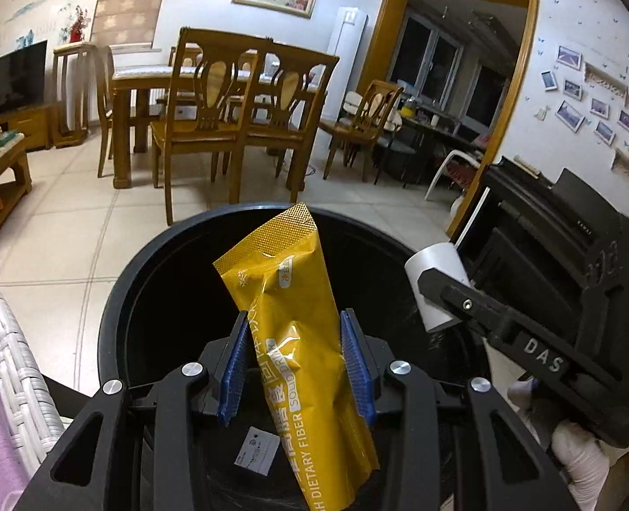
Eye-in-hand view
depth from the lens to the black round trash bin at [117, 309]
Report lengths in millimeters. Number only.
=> 128
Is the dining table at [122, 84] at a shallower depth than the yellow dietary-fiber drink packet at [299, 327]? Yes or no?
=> No
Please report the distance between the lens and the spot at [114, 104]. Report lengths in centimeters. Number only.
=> 112.2
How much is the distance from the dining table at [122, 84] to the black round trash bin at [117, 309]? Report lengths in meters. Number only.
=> 1.698
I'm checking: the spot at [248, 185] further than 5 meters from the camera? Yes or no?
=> No
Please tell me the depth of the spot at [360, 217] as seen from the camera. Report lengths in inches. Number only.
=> 78.8
